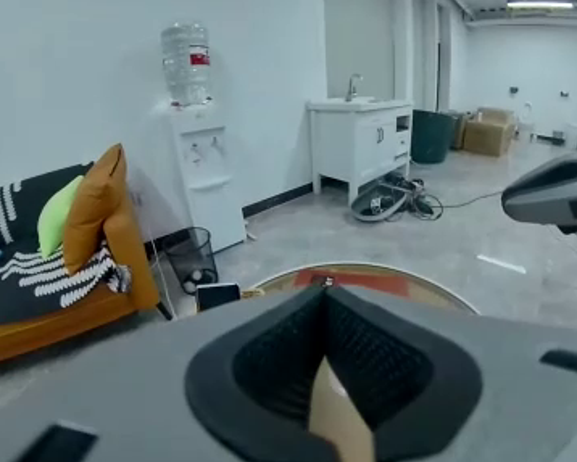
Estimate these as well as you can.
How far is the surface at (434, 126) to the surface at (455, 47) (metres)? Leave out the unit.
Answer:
3.35
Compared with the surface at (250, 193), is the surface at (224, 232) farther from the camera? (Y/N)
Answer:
N
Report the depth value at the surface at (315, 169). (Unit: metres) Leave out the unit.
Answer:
2.15
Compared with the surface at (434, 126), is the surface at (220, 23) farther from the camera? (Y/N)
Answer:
N
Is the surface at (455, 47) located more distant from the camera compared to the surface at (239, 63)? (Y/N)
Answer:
Y
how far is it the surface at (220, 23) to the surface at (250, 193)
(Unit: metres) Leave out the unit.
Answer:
1.24
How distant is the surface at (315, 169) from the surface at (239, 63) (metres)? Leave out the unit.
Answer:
1.12
